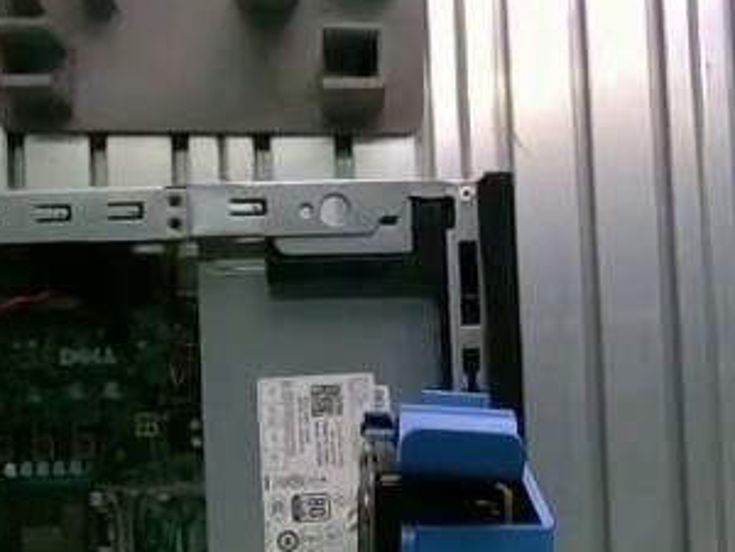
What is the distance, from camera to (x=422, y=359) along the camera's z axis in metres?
0.312

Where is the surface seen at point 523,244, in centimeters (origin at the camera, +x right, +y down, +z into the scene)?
(7.6, -1.5, 47.8)

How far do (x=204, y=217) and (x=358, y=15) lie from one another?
21.7cm

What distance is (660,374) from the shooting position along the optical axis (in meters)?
0.472

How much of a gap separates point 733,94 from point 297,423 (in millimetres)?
307

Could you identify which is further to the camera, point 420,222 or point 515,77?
point 515,77

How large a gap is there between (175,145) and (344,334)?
0.203 meters

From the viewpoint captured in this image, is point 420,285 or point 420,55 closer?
point 420,285

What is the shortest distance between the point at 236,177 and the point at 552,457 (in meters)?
0.205

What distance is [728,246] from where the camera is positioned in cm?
48.0

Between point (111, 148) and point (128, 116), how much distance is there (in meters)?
0.018

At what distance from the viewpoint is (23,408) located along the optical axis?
17.47 inches

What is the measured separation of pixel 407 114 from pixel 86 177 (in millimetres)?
158

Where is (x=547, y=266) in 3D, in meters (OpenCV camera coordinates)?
(0.088, -0.004, 0.477)

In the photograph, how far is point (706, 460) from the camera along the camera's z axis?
46.8cm

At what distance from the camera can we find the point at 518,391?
0.299 meters

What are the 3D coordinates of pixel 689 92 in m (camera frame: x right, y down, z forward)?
(0.161, -0.091, 0.489)

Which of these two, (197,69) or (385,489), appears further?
(197,69)

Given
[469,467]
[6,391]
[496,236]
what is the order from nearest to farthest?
[469,467] < [496,236] < [6,391]

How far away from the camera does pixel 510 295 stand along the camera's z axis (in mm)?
303

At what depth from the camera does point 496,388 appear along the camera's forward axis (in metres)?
0.300

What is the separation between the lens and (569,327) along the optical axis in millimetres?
473

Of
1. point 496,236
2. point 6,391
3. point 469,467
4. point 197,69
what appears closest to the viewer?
point 469,467
